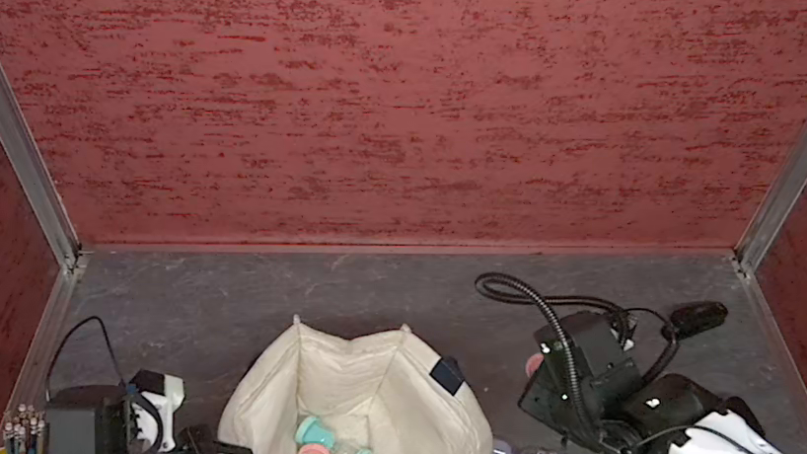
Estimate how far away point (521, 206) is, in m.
1.187
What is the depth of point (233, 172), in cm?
114.2
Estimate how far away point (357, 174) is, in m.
1.133
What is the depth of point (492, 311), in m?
1.158
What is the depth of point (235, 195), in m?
1.176
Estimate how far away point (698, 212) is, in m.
1.201
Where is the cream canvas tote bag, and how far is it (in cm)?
(384, 390), 96.5 cm
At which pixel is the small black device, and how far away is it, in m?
(688, 320), 1.098 m
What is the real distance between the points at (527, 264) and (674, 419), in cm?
67.7
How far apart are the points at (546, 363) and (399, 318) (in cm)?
49.5
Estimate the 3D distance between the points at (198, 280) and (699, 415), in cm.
84.6
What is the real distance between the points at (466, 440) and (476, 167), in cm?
48.0
